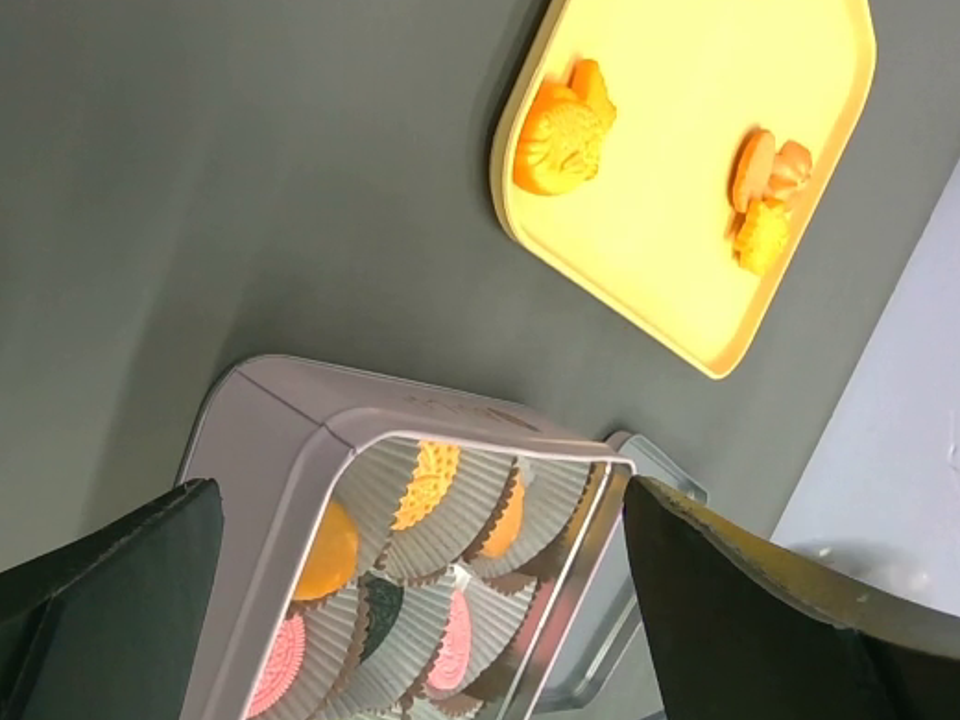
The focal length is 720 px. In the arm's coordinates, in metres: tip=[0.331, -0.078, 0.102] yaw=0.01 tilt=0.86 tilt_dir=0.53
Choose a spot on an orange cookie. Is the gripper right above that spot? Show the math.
Orange cookie: at (757, 159)
Spot straight below the gripper: (201, 369)
Error right in the image ~ 0.327 m
Error up in the image ~ 0.020 m
Image right, in the arm's axes = (cos(yaw), sin(yaw)) = (cos(0.01), sin(0.01)) = (1.000, 0.010)
Image up, in the arm's axes = (-sin(yaw), cos(yaw)) = (-0.010, 1.000)
Move = error right * image right + error up * image up = 0.327 * (1.000, 0.010) + 0.020 * (-0.010, 1.000) = (0.327, 0.023) m
New position = tip + move = (0.331, -0.078) + (0.327, 0.023) = (0.658, -0.055) m
Length of the move = sqrt(0.327**2 + 0.023**2) = 0.328 m
Lined up (within 0.02 m)? 0.328 >= 0.02, so no
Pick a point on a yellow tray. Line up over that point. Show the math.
Yellow tray: at (711, 54)
Spot straight below the gripper: (201, 369)
Error right in the image ~ 0.265 m
Error up in the image ~ 0.072 m
Image right, in the arm's axes = (cos(yaw), sin(yaw)) = (cos(0.01), sin(0.01)) = (1.000, 0.010)
Image up, in the arm's axes = (-sin(yaw), cos(yaw)) = (-0.010, 1.000)
Move = error right * image right + error up * image up = 0.265 * (1.000, 0.010) + 0.072 * (-0.010, 1.000) = (0.264, 0.075) m
New position = tip + move = (0.331, -0.078) + (0.264, 0.075) = (0.595, -0.003) m
Length of the move = sqrt(0.264**2 + 0.075**2) = 0.274 m
Lined up already (within 0.02 m)? 0.274 >= 0.02, so no
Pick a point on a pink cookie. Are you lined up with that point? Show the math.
Pink cookie: at (453, 660)
Spot straight below the gripper: (201, 369)
Error right in the image ~ 0.077 m
Error up in the image ~ -0.156 m
Image right, in the arm's axes = (cos(yaw), sin(yaw)) = (cos(0.01), sin(0.01)) = (1.000, 0.010)
Image up, in the arm's axes = (-sin(yaw), cos(yaw)) = (-0.010, 1.000)
Move = error right * image right + error up * image up = 0.077 * (1.000, 0.010) + (-0.156) * (-0.010, 1.000) = (0.079, -0.155) m
New position = tip + move = (0.331, -0.078) + (0.079, -0.155) = (0.410, -0.233) m
Length of the move = sqrt(0.079**2 + (-0.155)**2) = 0.174 m
Lined up (within 0.02 m)? 0.174 >= 0.02, so no
